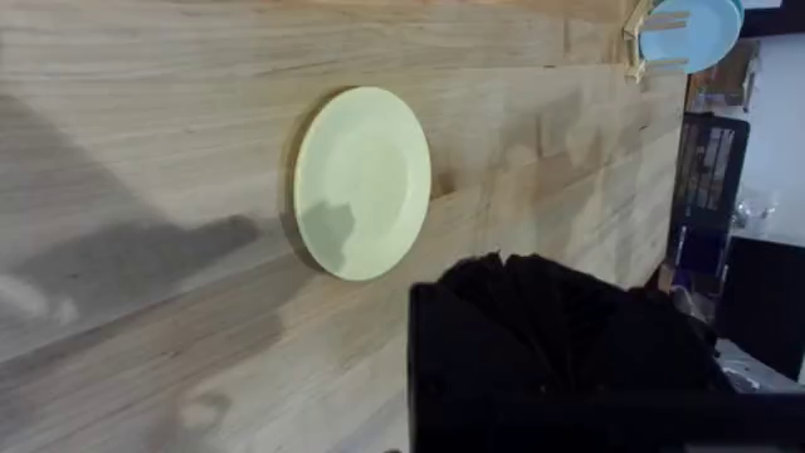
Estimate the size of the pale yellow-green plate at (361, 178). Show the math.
Real size ≈ 11.5 cm
Opposite edges: (353, 280), (371, 87)
Size in the image = √((371 - 353)² + (280 - 87)²) = 194 px
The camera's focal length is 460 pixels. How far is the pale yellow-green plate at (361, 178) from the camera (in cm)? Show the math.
Distance from the camera = focal length · real size / size in the image = 460 · 11.5 / 194 = 27.3 cm
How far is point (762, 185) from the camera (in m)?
2.310
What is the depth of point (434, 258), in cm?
35.3
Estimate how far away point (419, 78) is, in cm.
30.7
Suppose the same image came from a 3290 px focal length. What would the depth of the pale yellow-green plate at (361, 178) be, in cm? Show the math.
Distance from the camera = focal length · real size / size in the image = 3290 · 11.5 / 194 = 195.0 cm
